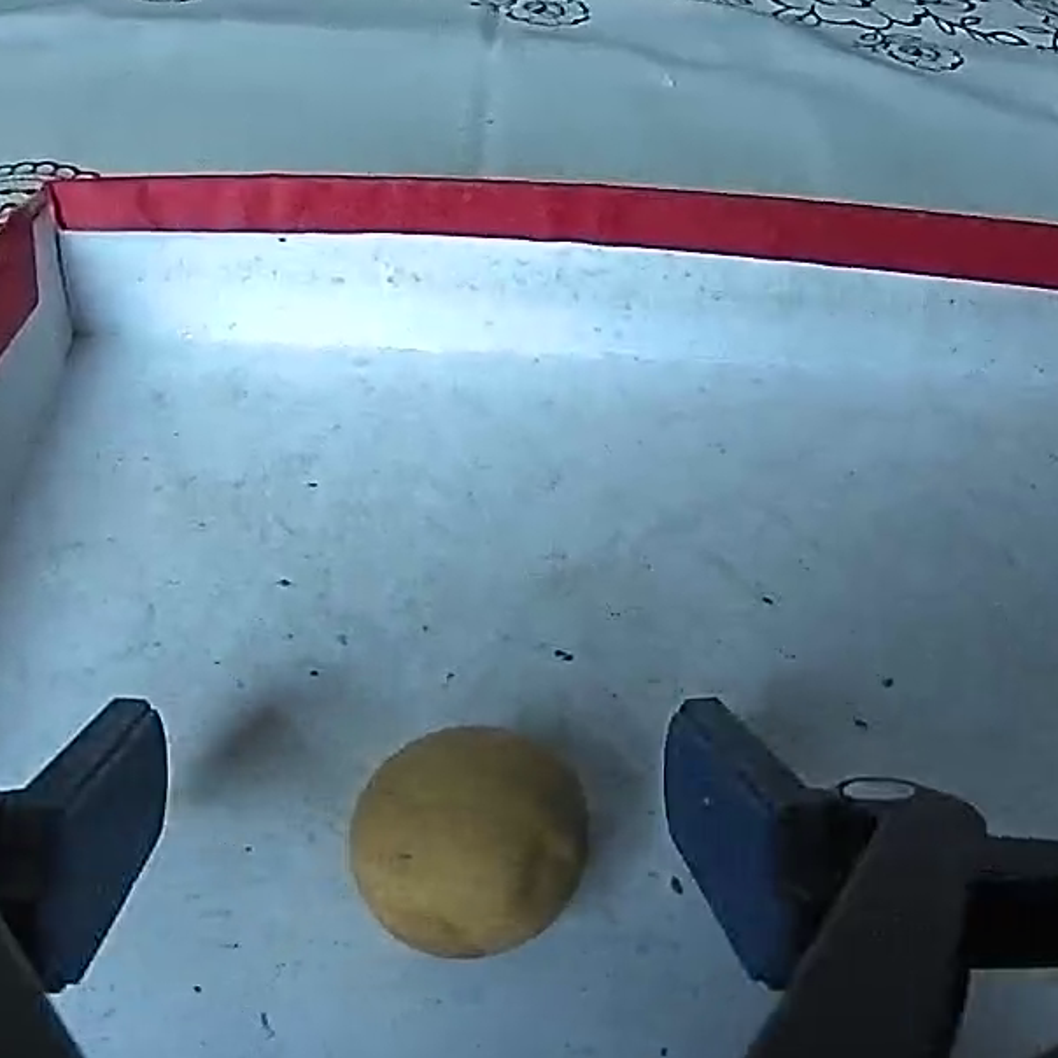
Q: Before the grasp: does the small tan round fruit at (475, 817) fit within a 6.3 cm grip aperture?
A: Yes
